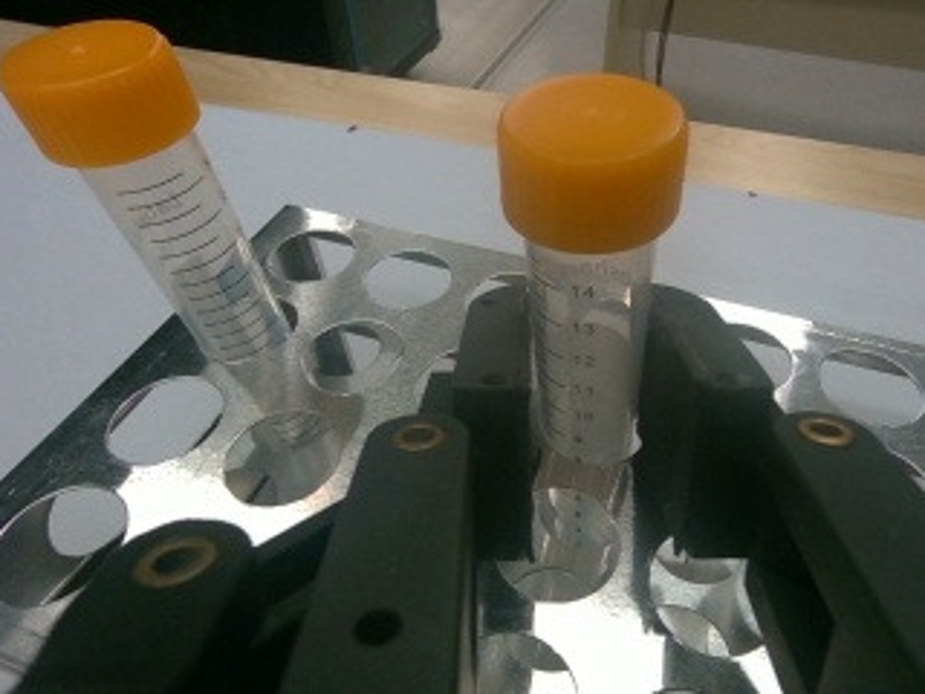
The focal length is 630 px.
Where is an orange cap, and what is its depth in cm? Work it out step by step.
Location: (91, 79)
Edges: (28, 128), (172, 55)
Size in pixels = sqrt((172 - 28)**2 + (128 - 55)**2) = 161 px
True size ~ 2.0 cm
Distance = focal length * true size / size in pixels = 630 * 2.0 / 161 = 7.8 cm
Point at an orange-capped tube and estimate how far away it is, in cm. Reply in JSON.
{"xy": [594, 131], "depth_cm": 5.8}
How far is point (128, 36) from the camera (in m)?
0.084
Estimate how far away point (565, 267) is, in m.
0.067
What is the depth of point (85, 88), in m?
0.077
